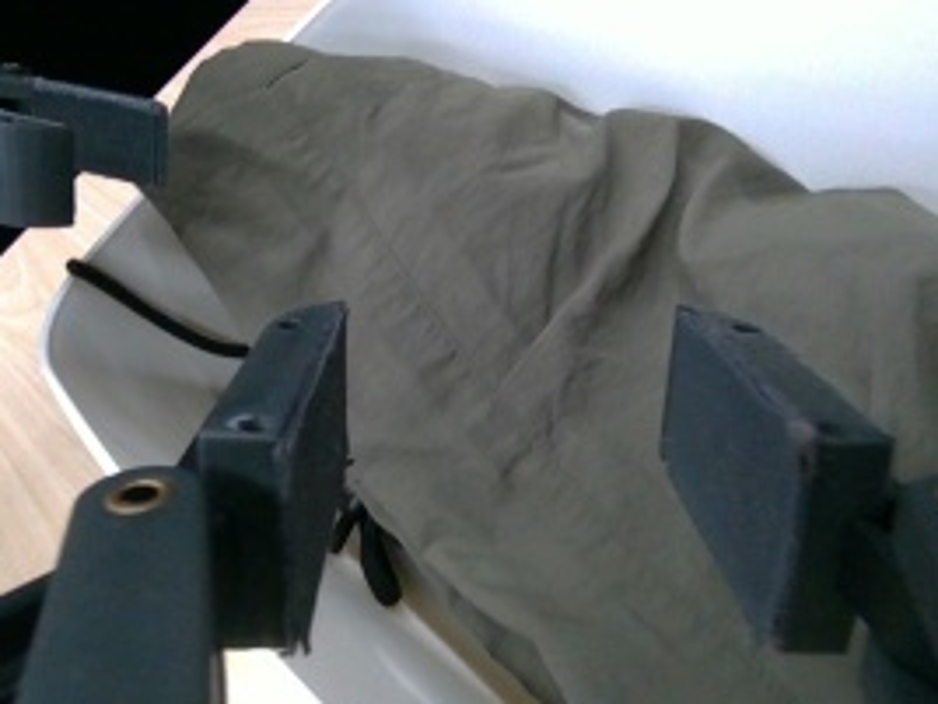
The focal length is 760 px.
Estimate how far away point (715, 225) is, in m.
0.22
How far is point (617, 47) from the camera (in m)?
0.26
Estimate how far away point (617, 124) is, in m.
0.24
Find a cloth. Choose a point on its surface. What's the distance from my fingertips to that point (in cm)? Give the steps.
Where the fingertips would meet: at (493, 348), depth ≈ 11.2 cm
Cloth: at (603, 267), depth ≈ 22.3 cm
Ahead = object depth - fingertip depth = 22.3 - 11.2 = 11.1 cm
Right of the fingertips ≈ 4.1 cm
Down from the fingertips ≈ -1.7 cm
Distance = sqrt(ahead^2 + right^2 + down^2) = sqrt(11.1^2 + 4.1^2 + (-1.7)^2) = 12.0 cm
